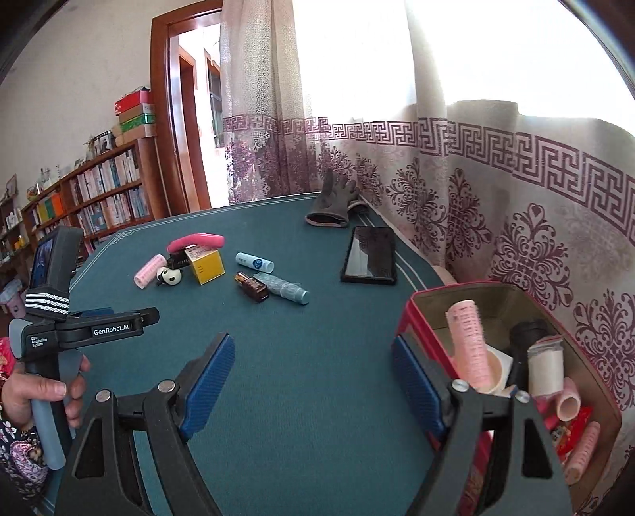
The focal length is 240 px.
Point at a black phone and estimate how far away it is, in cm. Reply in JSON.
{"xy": [369, 262], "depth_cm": 35.3}
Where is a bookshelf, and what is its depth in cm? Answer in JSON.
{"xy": [115, 192], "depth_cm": 117.5}
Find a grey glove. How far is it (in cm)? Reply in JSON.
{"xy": [336, 199], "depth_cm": 51.6}
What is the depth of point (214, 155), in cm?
281.5
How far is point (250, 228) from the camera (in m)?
0.51
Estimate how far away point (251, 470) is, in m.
0.14
